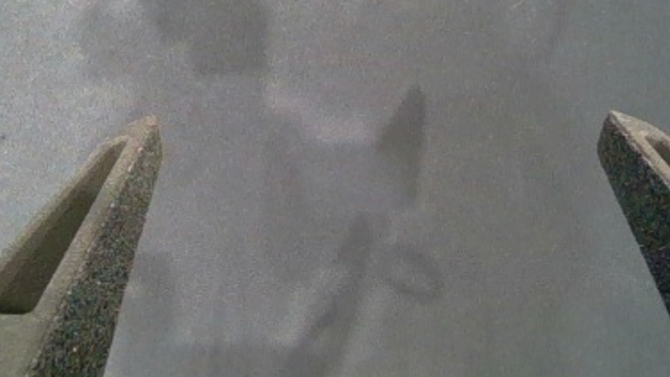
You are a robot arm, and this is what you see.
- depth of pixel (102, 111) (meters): 0.204
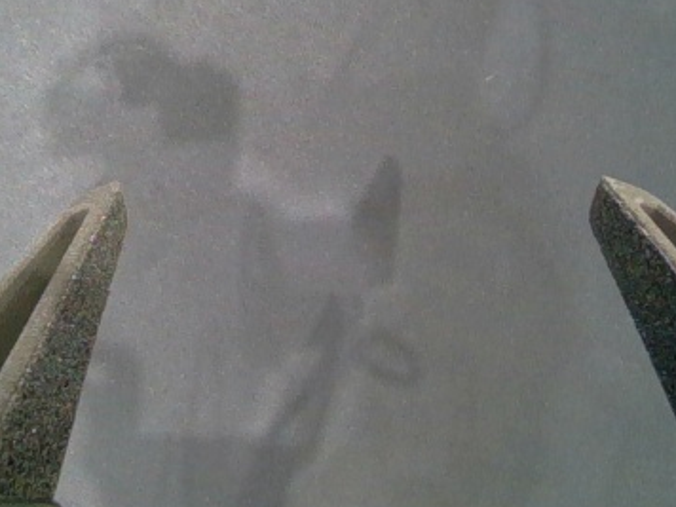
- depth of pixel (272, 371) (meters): 0.249
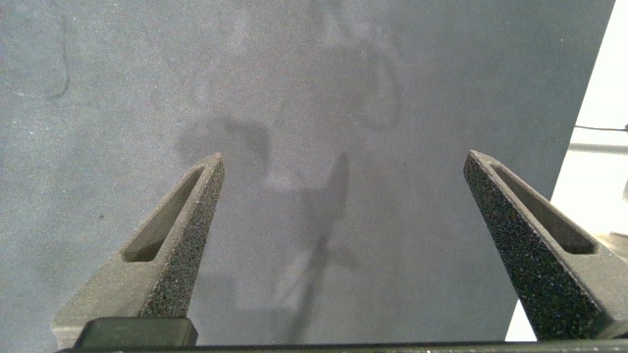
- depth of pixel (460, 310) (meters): 0.328
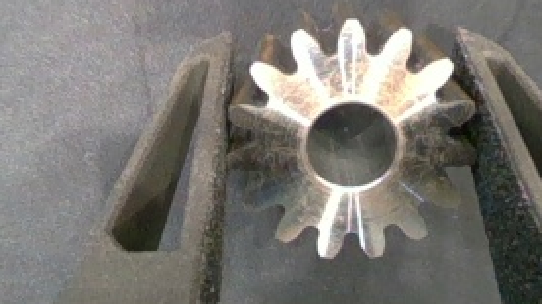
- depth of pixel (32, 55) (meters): 0.147
